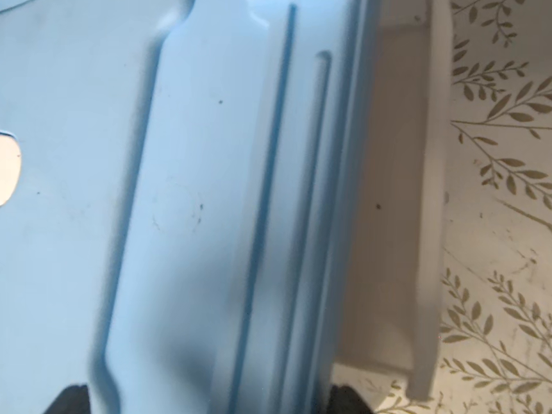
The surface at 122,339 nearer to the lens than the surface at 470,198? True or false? True
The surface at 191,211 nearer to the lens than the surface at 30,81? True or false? True
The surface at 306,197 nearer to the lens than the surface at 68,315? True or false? True
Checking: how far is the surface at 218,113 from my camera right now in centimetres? 10.4 cm
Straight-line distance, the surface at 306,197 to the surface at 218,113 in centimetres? 3.1 cm
